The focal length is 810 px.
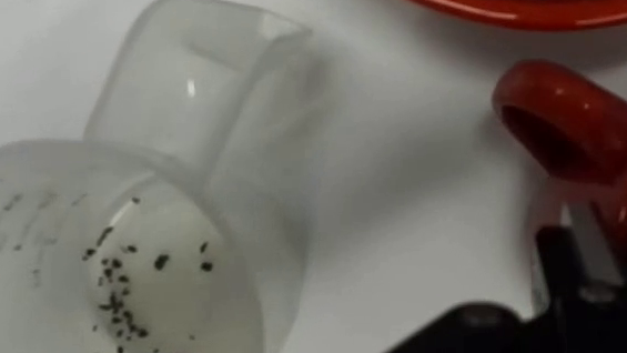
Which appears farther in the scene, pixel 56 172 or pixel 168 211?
pixel 168 211

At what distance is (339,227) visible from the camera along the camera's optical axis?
248 mm

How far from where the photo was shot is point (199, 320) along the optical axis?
253 millimetres

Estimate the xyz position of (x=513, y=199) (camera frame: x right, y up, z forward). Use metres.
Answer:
(0.060, -0.007, 0.239)

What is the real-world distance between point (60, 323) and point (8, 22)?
9.0 centimetres

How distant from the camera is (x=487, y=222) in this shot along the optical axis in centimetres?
24.1

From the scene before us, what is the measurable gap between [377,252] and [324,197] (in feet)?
0.076

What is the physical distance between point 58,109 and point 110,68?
0.065 ft

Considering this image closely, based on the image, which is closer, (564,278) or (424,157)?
(564,278)

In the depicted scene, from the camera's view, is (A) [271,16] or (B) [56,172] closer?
(B) [56,172]

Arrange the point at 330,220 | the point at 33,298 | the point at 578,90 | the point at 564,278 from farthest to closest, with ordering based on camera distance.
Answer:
the point at 330,220, the point at 33,298, the point at 578,90, the point at 564,278

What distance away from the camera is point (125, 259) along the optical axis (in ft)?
0.842

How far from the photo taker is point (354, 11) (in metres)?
0.243

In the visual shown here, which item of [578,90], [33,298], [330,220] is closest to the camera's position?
[578,90]

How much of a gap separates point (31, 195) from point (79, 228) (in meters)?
0.051

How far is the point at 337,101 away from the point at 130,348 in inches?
3.77

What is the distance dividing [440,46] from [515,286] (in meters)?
0.076

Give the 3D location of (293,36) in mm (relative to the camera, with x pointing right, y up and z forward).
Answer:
(-5, 39, 229)

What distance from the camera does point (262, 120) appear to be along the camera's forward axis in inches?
9.84

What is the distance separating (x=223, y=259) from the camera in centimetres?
25.1

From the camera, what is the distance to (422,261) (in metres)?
0.245

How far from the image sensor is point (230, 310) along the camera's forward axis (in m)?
0.251

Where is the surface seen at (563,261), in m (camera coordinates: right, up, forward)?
(0.046, -0.016, 0.144)
